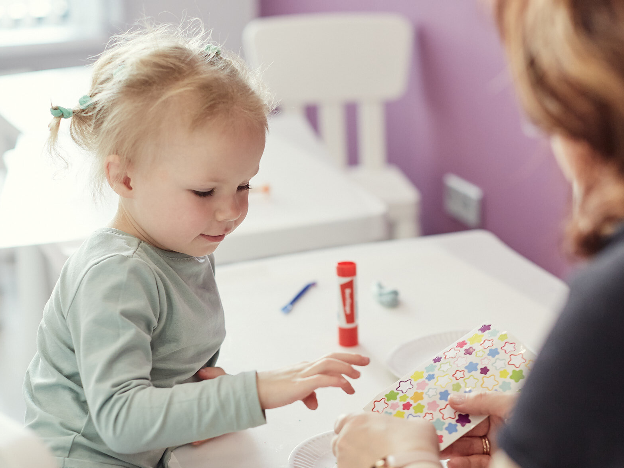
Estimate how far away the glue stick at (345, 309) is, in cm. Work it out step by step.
Edge pixels: (345, 261), (348, 346)
True size across the view ≈ 13.1 cm
Size in pixels = √((348 - 345)² + (346 - 261)²) = 85 px
Focal length ≈ 800 px
Distance = focal length × true size / size in pixels = 800 × 13.1 / 85 = 123.3 cm
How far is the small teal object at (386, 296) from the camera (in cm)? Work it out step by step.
Edge pixels: (374, 290), (398, 302)
True size across the view ≈ 4.6 cm
Size in pixels = √((398 - 374)² + (302 - 290)²) = 27 px
Distance = focal length × true size / size in pixels = 800 × 4.6 / 27 = 136.3 cm
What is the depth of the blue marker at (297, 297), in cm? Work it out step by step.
Edge pixels: (283, 312), (315, 281)
True size across the view ≈ 7.6 cm
Size in pixels = √((315 - 283)² + (312 - 281)²) = 45 px
Distance = focal length × true size / size in pixels = 800 × 7.6 / 45 = 135.1 cm
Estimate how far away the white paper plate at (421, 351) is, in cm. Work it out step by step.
Edge pixels: (394, 375), (465, 330)
True size across the view ≈ 12.5 cm
Size in pixels = √((465 - 394)² + (375 - 330)²) = 84 px
Distance = focal length × true size / size in pixels = 800 × 12.5 / 84 = 119.0 cm
